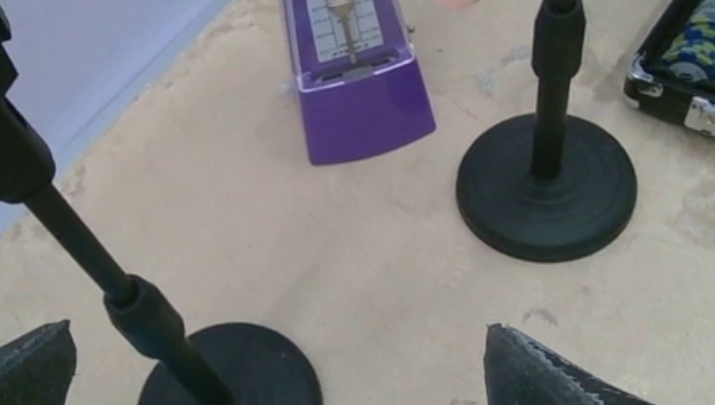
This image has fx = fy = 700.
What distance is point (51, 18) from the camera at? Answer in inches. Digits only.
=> 20
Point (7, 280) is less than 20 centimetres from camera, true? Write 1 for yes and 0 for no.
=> 0
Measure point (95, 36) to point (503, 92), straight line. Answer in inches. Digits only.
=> 13
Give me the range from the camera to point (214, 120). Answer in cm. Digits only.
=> 55
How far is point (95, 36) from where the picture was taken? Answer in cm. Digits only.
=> 56
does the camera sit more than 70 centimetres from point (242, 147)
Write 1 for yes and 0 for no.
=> 0
